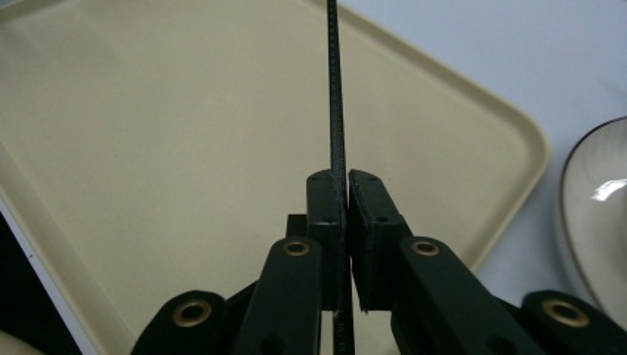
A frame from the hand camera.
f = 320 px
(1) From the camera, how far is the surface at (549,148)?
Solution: 19.7 cm
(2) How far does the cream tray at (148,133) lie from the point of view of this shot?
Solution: 21.0 cm
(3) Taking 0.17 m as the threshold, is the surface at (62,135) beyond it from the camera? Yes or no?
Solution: Yes
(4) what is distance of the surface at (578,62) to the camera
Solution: 25.7 cm
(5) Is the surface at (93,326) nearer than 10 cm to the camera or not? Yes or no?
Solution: No
